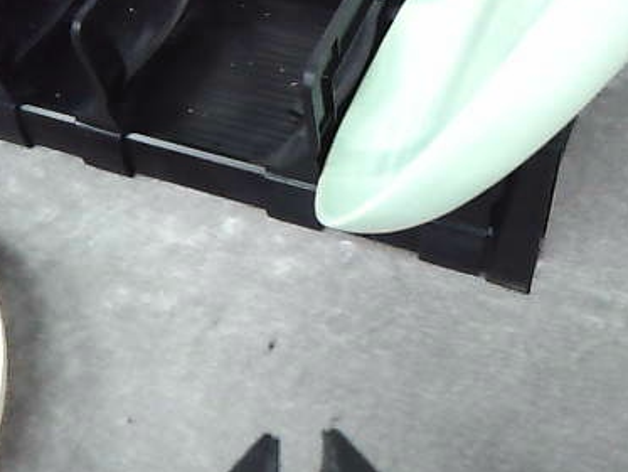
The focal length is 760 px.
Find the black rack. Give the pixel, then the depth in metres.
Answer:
[186,76], 0.339 metres

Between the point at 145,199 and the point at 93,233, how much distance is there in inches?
0.99

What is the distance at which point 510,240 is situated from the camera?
247 millimetres

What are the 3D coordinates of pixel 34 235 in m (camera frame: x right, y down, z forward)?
(-0.115, 0.000, 0.313)

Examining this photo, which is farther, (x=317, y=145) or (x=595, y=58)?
(x=317, y=145)

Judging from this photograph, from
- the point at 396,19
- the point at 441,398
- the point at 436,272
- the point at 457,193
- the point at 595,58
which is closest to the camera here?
the point at 595,58

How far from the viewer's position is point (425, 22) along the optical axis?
30.5cm

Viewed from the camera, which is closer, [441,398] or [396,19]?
[441,398]

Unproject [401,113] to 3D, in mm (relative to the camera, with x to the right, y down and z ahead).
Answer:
(32, -44, 281)

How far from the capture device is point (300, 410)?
25.6 centimetres

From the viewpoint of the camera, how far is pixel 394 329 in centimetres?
26.7

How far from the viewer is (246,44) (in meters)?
0.34

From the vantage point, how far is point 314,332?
0.27m

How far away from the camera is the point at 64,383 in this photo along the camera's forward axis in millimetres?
274

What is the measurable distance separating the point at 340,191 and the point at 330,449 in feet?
0.42

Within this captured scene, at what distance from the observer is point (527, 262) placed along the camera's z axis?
25.3cm

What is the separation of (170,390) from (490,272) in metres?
0.12

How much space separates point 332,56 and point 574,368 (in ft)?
0.42
